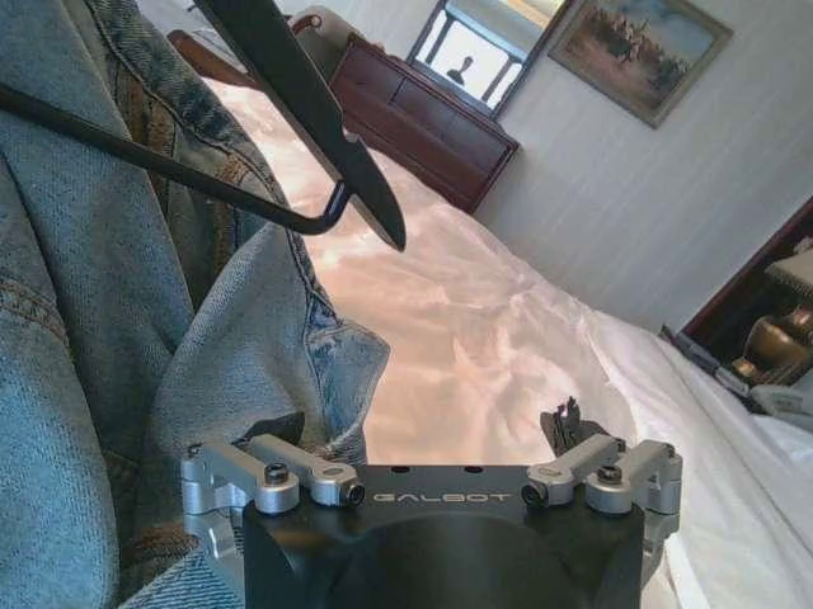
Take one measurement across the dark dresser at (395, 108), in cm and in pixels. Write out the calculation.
Physical span ≈ 111.6 cm
Edge pixels: (337, 68), (496, 178)
Apparent span = √((496 − 337)² + (178 − 68)²) = 193 px
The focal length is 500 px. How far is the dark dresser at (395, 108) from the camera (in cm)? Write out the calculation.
Depth = focal length × physical span / apparent span = 500 × 111.6 / 193 = 289.1 cm
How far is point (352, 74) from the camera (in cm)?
284.7
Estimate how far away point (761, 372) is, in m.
1.98
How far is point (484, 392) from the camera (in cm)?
57.6
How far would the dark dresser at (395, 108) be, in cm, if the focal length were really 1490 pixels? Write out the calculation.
Depth = focal length × physical span / apparent span = 1490 × 111.6 / 193 = 861.6 cm
